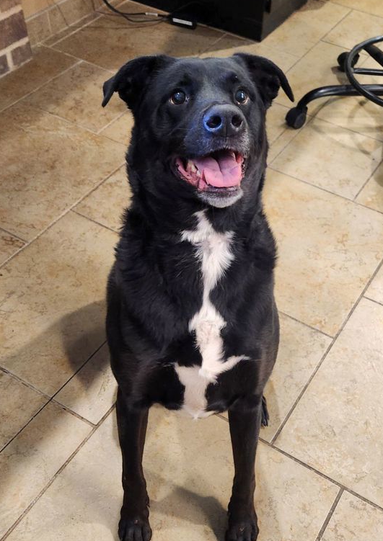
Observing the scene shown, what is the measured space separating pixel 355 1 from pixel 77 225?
7.89 feet

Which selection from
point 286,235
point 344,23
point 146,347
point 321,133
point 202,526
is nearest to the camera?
point 146,347

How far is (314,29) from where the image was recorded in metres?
3.12

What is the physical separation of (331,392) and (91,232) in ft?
3.38

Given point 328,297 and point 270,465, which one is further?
point 328,297

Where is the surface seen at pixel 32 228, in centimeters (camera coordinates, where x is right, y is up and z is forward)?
(-59, 16, 207)

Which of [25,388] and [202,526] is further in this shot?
[25,388]

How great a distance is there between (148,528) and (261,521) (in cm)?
29

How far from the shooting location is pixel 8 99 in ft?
8.53

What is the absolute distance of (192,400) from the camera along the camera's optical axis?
123 centimetres

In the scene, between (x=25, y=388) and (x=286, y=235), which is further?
(x=286, y=235)

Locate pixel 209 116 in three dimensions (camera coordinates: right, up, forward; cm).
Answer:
(3, 29, 103)

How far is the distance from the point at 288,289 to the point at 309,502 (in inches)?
28.9

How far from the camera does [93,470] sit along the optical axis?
1.47 metres

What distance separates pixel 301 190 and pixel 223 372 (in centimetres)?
129

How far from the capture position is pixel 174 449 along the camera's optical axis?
5.00ft

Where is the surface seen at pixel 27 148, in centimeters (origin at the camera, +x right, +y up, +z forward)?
(-70, 52, 237)

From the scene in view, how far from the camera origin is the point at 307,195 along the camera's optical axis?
225cm

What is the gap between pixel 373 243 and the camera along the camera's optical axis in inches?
82.0

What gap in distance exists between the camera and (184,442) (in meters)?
1.54

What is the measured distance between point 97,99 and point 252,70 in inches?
57.9

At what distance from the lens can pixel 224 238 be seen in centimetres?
116

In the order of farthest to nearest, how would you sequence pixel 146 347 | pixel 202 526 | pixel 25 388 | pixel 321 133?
pixel 321 133
pixel 25 388
pixel 202 526
pixel 146 347
